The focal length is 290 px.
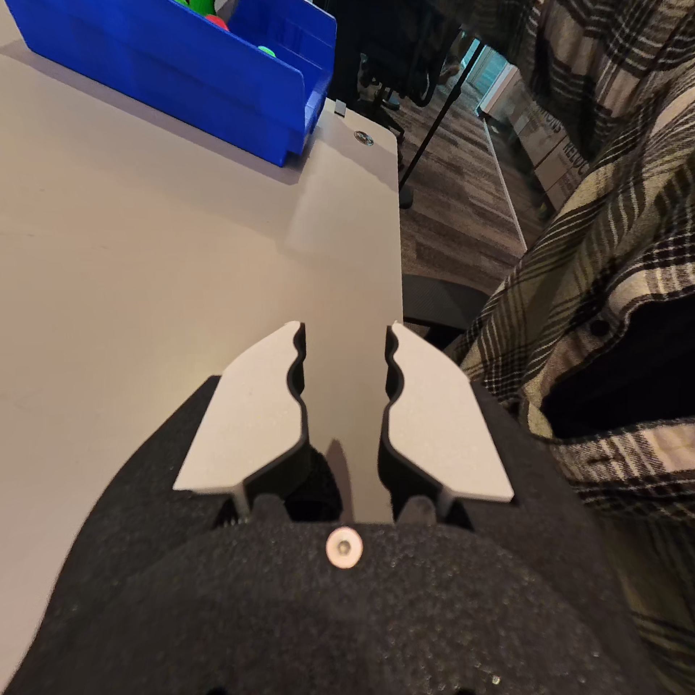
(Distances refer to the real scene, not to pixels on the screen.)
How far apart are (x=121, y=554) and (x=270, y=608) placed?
0.03 m

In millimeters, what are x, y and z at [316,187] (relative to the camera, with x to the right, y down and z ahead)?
(-40, -204, 372)

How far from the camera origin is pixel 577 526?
0.06 meters

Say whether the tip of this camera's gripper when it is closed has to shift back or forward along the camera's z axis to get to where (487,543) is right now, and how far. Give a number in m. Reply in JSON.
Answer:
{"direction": "back", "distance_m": 0.093}

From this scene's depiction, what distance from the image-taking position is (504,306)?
0.973 ft

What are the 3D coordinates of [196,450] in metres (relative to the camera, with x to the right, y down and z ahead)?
(-0.036, 0.024, 0.069)

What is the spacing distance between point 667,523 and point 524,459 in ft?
0.55

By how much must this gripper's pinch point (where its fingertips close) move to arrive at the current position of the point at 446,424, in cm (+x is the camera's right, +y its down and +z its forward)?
(2.7, 3.0, -6.6)

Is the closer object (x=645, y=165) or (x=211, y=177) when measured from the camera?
(x=645, y=165)

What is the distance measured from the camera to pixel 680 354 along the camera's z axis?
0.16 meters

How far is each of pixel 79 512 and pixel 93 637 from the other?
0.553 feet

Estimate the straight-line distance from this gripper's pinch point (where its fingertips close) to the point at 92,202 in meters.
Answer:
0.26

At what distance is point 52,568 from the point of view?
145 millimetres

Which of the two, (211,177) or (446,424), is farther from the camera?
(211,177)

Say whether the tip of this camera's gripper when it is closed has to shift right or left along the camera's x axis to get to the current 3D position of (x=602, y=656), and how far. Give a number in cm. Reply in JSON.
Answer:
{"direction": "right", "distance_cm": 3.5}

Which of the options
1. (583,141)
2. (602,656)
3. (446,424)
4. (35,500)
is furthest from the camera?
(583,141)

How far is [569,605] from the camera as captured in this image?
4.7 cm

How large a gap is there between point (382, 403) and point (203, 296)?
0.18 m

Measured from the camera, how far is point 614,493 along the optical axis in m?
0.17

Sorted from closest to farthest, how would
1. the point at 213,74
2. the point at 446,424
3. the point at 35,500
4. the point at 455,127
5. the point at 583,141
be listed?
the point at 446,424 → the point at 35,500 → the point at 213,74 → the point at 583,141 → the point at 455,127

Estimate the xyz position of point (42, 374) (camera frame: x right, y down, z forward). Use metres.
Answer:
(-0.187, 0.016, 0.179)

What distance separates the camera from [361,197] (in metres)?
0.40

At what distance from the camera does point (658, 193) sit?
0.616 feet

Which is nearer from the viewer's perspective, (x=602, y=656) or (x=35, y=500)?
(x=602, y=656)

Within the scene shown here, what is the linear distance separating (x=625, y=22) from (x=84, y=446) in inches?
19.65

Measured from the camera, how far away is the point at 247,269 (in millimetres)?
273

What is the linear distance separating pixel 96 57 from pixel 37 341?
1.012 feet
